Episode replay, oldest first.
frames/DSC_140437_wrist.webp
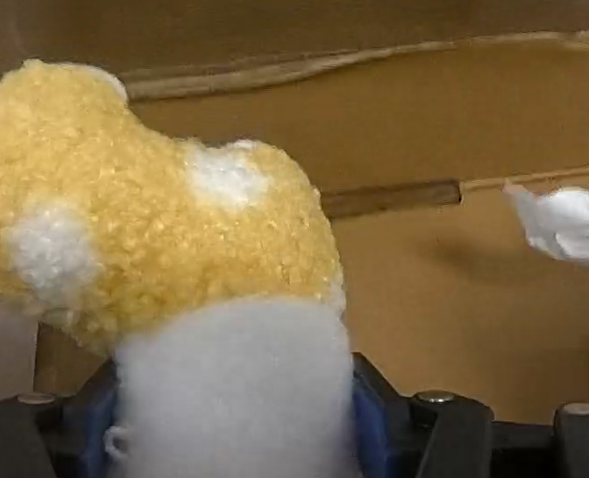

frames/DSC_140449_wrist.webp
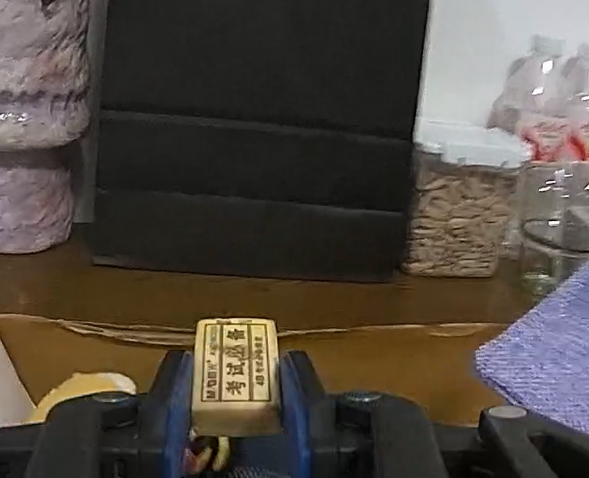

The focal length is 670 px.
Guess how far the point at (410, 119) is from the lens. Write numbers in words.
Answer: Five hundred thirty-one millimetres
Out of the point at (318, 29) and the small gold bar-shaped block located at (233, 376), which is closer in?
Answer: The small gold bar-shaped block located at (233, 376)
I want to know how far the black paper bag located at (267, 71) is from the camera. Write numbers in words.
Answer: Five hundred ten millimetres
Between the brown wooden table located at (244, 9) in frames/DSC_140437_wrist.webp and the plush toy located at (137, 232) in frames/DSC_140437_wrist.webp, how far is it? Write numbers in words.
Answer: Two hundred seventy-one millimetres
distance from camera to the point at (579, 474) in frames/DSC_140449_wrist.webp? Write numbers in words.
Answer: Eighty-three millimetres
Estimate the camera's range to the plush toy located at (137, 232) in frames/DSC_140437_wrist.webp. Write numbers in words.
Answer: One hundred twenty-five millimetres
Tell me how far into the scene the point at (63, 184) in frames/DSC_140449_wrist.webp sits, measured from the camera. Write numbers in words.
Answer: Five hundred forty-seven millimetres
